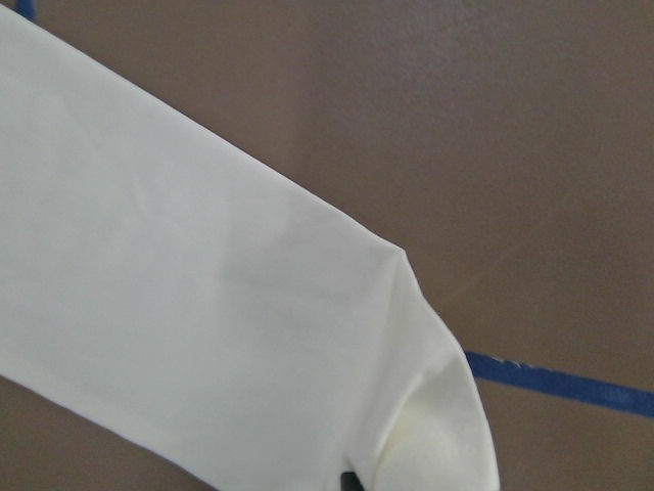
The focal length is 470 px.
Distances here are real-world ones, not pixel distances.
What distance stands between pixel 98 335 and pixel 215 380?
0.055 metres

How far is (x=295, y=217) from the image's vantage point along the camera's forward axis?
0.201 m

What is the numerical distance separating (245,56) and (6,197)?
0.406 feet

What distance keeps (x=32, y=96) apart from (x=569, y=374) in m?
0.261

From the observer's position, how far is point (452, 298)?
19.7 cm

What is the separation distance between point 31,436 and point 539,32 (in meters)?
0.280

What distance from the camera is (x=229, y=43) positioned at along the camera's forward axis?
205 millimetres

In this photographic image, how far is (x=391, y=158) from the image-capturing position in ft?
0.655

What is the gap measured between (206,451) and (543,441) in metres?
0.141

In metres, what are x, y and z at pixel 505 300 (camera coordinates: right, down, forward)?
(0.073, 0.023, 0.196)

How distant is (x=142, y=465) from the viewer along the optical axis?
0.675 feet

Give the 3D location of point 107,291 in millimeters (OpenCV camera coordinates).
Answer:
(-97, 21, 207)

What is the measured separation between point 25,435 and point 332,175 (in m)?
0.178

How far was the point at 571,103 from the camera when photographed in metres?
0.195

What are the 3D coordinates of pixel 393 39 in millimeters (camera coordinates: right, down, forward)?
(28, -87, 200)

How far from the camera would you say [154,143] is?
20.6cm

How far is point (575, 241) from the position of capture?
19.5 cm

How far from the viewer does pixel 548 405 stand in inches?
7.66
